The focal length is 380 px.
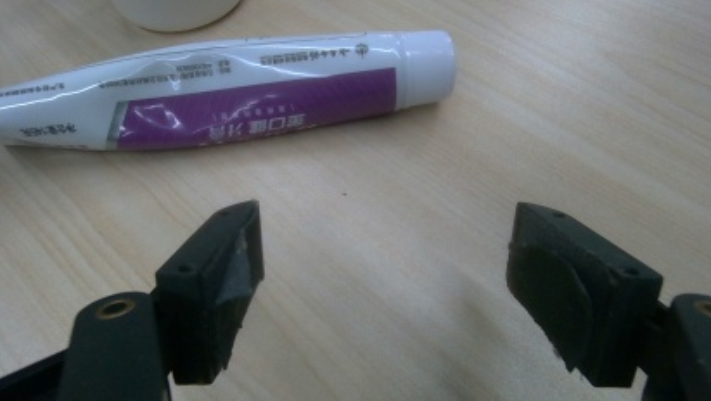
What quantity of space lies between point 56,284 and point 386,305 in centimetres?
11.8

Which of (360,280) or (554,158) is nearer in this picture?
(360,280)

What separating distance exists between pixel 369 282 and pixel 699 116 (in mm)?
157

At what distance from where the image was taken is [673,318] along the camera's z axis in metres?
0.06

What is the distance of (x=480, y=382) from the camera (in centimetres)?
11.6

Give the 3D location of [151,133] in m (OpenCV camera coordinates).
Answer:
(-0.078, -0.026, 0.142)

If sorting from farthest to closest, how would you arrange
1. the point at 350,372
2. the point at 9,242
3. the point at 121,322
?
the point at 9,242, the point at 350,372, the point at 121,322

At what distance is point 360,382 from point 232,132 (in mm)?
101

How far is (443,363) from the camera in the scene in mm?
118

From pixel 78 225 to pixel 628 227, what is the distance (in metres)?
0.21

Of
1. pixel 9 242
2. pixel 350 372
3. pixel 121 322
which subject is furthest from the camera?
pixel 9 242

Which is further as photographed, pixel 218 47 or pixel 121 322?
pixel 218 47

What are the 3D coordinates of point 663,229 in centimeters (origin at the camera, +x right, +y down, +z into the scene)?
(11.2, 1.0, 13.7)

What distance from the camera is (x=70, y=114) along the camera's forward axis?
13.2 centimetres

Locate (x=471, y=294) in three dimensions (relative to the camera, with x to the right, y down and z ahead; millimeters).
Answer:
(39, 32, 128)

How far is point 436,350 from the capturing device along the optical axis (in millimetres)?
120

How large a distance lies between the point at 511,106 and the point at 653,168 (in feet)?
0.19

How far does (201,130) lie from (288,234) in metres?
0.05

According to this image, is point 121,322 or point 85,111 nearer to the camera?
point 121,322

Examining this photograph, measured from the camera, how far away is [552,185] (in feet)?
0.48

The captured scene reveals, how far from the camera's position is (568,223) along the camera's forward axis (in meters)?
0.08

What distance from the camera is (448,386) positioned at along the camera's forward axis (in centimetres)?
11.5

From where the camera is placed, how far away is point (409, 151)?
0.15 meters
